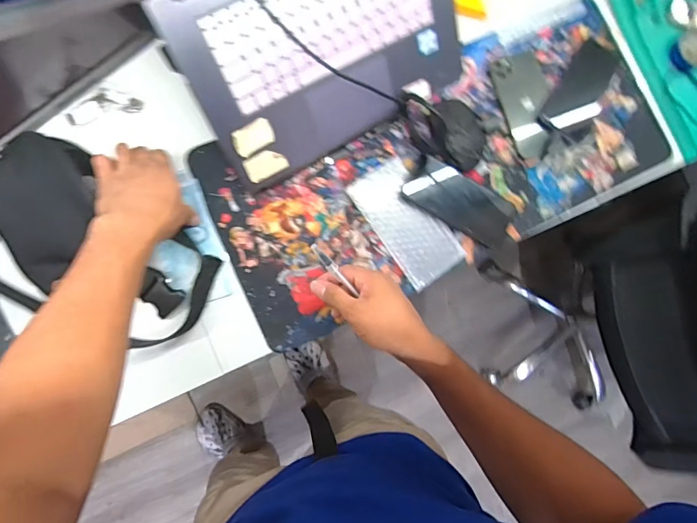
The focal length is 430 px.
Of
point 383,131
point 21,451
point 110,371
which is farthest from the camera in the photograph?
point 383,131

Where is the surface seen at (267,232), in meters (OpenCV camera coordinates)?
(-0.108, -0.039, 0.572)

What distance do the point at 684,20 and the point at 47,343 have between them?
0.910 metres

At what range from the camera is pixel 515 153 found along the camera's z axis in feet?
2.053

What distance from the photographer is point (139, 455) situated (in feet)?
3.980

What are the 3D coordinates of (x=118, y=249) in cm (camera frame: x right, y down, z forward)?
(-20.4, -1.1, 38.0)

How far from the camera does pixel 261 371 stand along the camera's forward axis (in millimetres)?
1276

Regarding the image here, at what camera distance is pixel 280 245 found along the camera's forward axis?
57.2cm

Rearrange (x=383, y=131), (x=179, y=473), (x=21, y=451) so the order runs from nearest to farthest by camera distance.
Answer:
(x=21, y=451), (x=383, y=131), (x=179, y=473)

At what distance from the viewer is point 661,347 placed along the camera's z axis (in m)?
0.855

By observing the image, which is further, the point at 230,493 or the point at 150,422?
the point at 150,422

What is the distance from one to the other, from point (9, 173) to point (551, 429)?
2.102ft

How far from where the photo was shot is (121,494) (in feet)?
3.845

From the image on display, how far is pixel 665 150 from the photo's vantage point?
26.05 inches

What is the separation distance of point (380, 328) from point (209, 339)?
24.2 centimetres

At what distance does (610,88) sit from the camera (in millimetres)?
645

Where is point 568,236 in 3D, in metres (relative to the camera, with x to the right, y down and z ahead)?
(0.690, -0.078, 1.336)

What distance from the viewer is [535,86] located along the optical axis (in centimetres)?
62.5

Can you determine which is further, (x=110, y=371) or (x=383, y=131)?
(x=383, y=131)

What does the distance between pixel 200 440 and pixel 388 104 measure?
106.6 centimetres

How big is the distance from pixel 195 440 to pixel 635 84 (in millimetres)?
1331

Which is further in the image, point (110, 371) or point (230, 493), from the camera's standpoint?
point (230, 493)

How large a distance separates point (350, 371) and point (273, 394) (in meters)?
0.240
